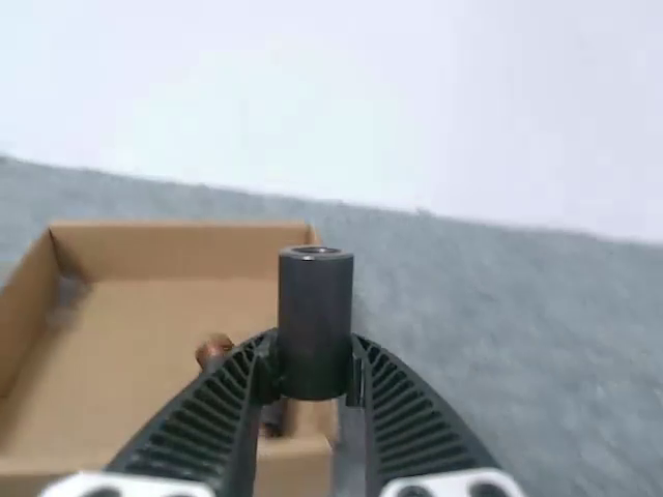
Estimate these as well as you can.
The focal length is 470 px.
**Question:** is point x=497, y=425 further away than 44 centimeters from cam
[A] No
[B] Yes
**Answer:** A

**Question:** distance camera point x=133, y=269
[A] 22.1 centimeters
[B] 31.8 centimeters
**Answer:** B

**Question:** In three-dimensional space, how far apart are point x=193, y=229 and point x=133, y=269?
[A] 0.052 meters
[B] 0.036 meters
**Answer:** A

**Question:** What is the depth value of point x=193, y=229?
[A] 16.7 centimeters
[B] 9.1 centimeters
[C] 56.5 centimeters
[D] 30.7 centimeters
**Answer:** D

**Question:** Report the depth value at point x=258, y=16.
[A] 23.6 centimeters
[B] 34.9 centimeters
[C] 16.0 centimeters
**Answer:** B

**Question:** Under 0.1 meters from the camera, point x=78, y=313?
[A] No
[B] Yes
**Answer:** A

